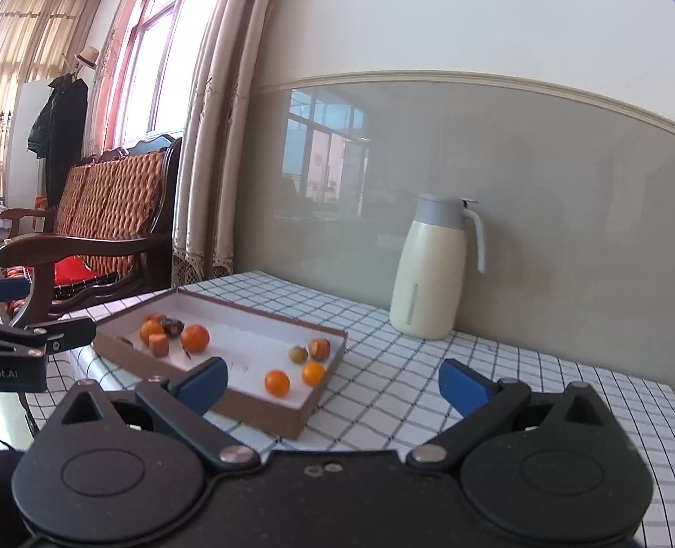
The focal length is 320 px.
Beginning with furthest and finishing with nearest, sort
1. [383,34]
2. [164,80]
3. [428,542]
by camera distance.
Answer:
[164,80], [383,34], [428,542]

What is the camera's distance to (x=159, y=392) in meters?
0.074

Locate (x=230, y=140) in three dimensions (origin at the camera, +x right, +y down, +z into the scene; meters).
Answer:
(-0.295, -0.374, 0.821)

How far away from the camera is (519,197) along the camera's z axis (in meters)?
0.575

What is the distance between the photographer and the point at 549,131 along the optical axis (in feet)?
1.702

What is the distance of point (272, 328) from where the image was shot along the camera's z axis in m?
0.515

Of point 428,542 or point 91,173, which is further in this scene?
point 91,173

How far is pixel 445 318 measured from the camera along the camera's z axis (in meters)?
0.591

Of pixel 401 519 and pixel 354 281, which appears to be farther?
pixel 354 281

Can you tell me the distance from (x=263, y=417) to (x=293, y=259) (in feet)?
1.978

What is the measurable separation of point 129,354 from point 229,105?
0.753 metres

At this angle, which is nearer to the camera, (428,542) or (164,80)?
(428,542)

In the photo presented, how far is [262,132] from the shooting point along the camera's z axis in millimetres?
875

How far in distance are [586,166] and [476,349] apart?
0.441 metres

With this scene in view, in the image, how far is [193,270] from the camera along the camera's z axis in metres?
0.871

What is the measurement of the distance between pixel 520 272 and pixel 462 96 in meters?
0.397

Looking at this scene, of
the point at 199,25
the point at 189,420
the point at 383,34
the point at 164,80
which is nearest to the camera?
the point at 189,420

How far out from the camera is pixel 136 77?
4.892 ft

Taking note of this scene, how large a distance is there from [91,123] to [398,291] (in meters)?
2.201

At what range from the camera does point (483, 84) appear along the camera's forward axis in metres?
0.570

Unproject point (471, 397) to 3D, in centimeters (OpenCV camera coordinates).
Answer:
(4.7, 4.3, 10.2)

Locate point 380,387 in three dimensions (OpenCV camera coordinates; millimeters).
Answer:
(59, 156, 427)

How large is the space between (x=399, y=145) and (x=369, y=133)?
83 mm
